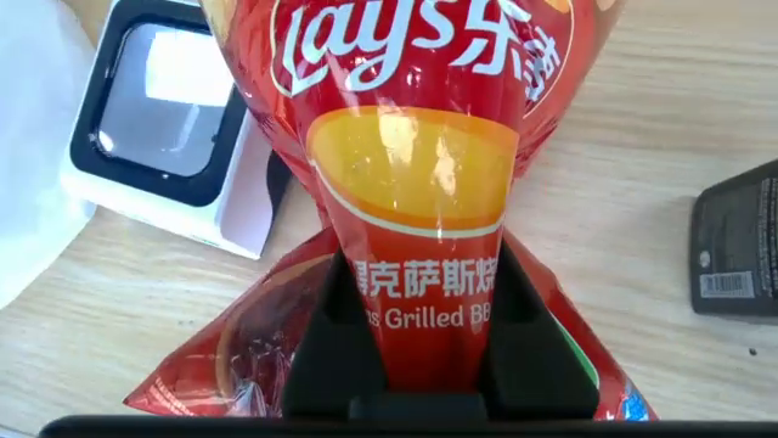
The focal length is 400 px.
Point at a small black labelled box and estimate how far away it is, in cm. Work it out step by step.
Location: (736, 243)
Opposite edges: (733, 178), (733, 314)
Apparent size = 314 - 178 = 136 px
Physical size ≈ 6.0 cm
Depth = focal length · physical size / apparent size = 400 · 6.0 / 136 = 17.6 cm
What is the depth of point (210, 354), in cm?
10.4
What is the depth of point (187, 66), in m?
0.189
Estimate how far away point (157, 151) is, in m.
0.188
